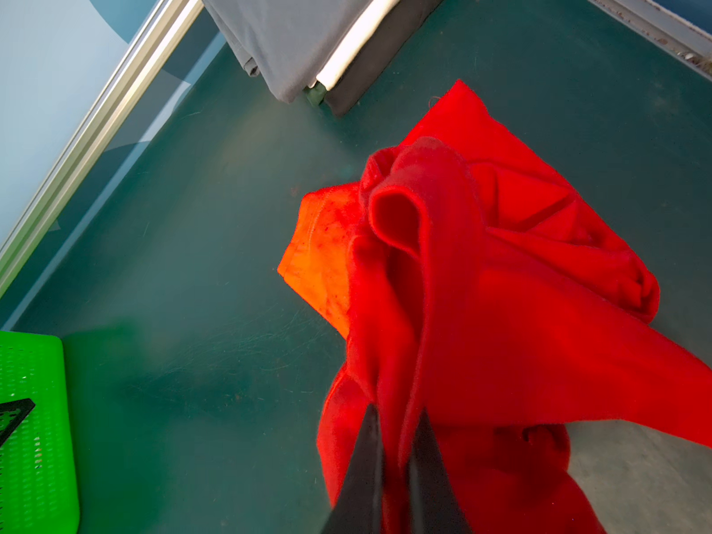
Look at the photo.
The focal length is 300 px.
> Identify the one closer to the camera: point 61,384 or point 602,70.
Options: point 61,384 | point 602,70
point 602,70
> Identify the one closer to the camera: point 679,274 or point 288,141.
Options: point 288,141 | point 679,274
point 679,274
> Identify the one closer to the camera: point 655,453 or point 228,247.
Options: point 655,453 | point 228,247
point 655,453
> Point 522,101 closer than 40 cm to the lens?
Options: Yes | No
Yes
